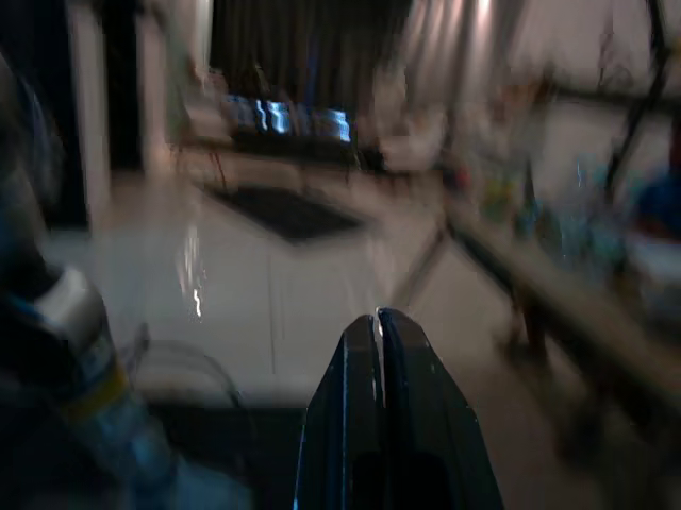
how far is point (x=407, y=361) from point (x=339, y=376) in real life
roughly 1.3cm
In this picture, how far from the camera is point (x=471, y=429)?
7.4cm.
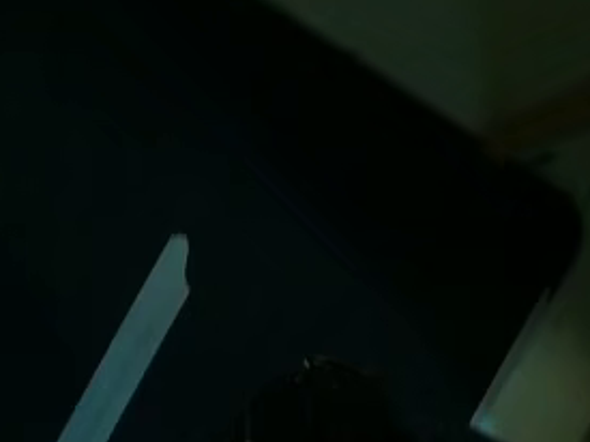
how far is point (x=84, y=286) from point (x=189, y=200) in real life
roughly 9.8cm
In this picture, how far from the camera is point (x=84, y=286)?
61.2cm.
